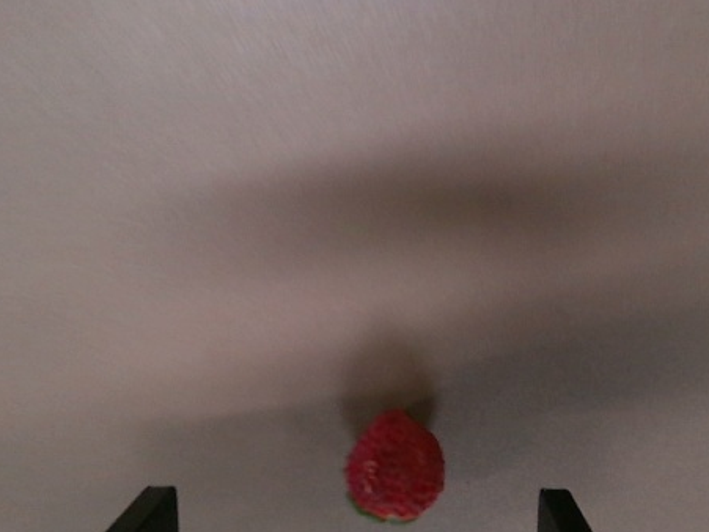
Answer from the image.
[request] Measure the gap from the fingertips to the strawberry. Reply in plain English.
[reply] Close to 0.018 meters.
